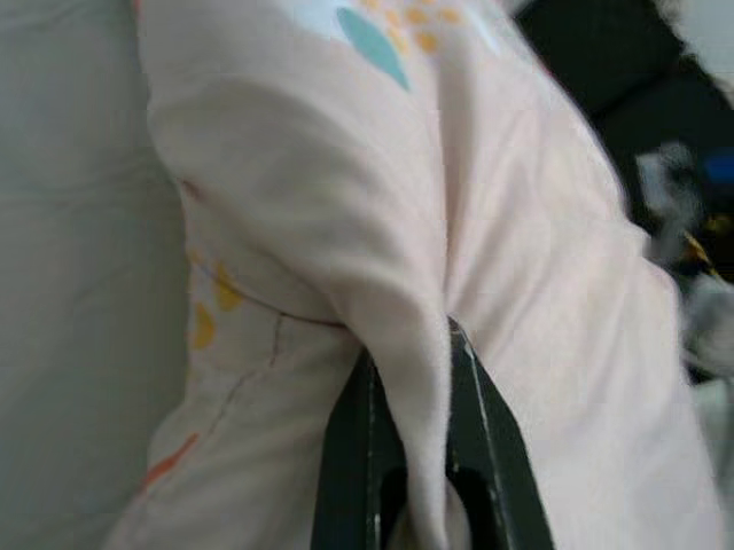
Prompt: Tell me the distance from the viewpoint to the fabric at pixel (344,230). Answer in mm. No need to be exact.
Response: About 86 millimeters.

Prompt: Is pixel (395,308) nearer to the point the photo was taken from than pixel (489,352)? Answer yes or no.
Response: Yes.

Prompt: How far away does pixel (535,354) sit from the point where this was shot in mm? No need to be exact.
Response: Its depth is about 116 millimeters.

